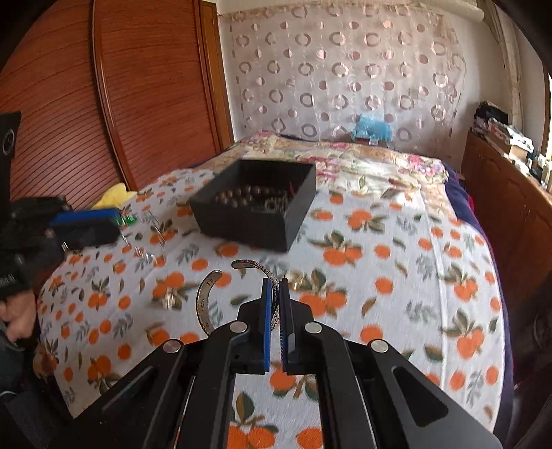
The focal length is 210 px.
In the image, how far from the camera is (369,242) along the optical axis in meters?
0.238

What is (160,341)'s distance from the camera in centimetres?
16.7

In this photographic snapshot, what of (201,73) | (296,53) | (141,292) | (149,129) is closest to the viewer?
(141,292)

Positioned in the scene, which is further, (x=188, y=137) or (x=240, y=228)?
(x=188, y=137)

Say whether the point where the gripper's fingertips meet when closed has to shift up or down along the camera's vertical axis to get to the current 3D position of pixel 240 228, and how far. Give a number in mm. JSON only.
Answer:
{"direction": "up", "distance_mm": 42}

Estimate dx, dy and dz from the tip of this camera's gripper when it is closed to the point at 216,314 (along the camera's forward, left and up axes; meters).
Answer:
(0.060, 0.057, -0.042)

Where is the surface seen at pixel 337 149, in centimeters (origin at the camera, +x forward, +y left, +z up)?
(121.0, -39.1, 51.9)

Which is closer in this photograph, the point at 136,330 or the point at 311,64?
the point at 136,330

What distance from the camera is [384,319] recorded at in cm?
16.4

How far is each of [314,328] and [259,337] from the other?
0.022m

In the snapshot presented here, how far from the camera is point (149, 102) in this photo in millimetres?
768

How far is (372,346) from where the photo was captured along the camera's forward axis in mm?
64

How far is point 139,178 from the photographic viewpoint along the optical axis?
0.857 m

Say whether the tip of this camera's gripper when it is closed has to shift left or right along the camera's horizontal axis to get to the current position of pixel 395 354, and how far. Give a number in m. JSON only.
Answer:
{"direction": "right", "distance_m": 0.043}

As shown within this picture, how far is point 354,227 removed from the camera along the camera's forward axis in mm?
261

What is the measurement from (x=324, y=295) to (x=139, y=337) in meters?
0.195

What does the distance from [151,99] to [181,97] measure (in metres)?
0.218

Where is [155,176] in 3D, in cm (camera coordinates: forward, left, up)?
(94.9, 62.1, 29.3)

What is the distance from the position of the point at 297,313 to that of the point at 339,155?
48.85 inches

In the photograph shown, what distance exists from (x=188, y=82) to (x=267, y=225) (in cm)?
123.1

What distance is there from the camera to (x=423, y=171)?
972 millimetres

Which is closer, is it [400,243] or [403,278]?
[403,278]

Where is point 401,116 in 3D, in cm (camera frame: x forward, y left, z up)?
(146.4, -114.6, 105.5)

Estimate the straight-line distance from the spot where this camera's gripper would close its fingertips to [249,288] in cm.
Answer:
8.7

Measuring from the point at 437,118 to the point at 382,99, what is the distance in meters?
0.554

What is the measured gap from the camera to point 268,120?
2.020m

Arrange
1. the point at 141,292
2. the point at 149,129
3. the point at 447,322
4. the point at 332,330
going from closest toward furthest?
1. the point at 332,330
2. the point at 447,322
3. the point at 141,292
4. the point at 149,129
